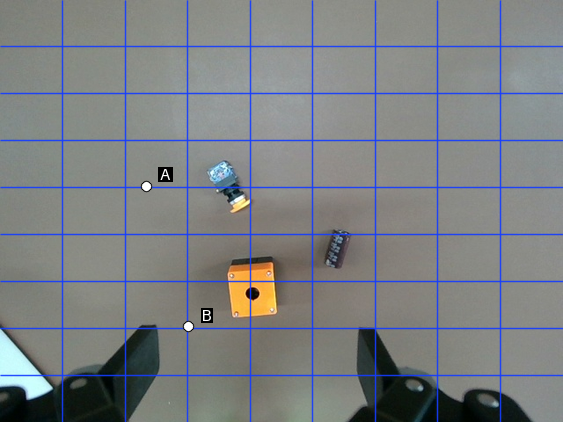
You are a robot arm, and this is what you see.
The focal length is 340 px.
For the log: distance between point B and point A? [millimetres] My estimate is 260 mm.
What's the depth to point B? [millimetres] The camera is 613 mm from point B.
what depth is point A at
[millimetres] Close to 560 mm.
